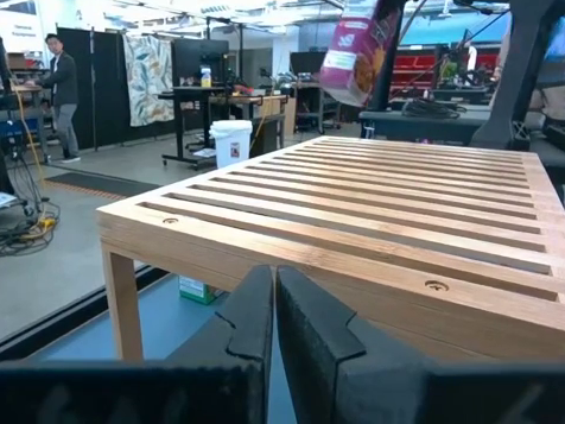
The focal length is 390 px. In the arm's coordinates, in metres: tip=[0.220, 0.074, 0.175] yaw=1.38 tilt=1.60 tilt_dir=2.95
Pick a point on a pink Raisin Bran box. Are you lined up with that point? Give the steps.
Pink Raisin Bran box: at (366, 27)
Where the gripper would land, going straight down: (270, 354)
Offset right in the image: about 0.130 m
Offset up in the image: about 0.375 m
Image right, in the arm's axes = (cos(yaw), sin(yaw)) = (cos(1.38), sin(1.38)) = (0.190, 0.982)
Image up, in the arm's axes = (-sin(yaw), cos(yaw)) = (-0.982, 0.190)
Move = offset right * image right + offset up * image up = 0.130 * (0.190, 0.982) + 0.375 * (-0.982, 0.190) = (-0.344, 0.199) m
New position = tip + move = (0.220, 0.074) + (-0.344, 0.199) = (-0.124, 0.273) m
Distance to move = sqrt((-0.344)^2 + 0.199^2) = 0.397 m
Lined up (within 0.02 m)? 0.397 >= 0.02, so no
